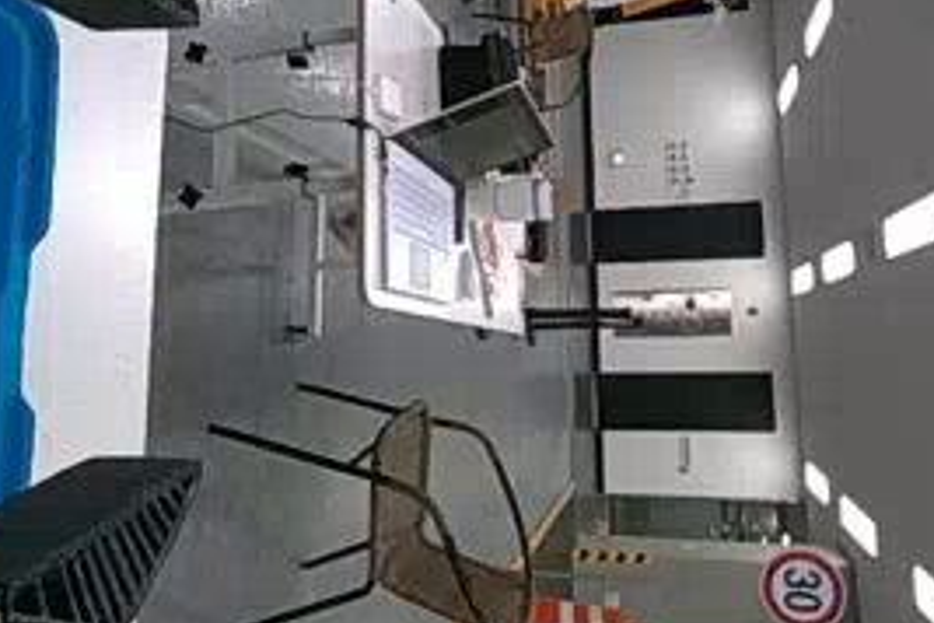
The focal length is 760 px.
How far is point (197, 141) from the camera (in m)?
1.933
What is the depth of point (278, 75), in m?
2.412
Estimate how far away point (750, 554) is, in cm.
731.1
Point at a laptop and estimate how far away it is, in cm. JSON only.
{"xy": [484, 134], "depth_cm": 132.1}
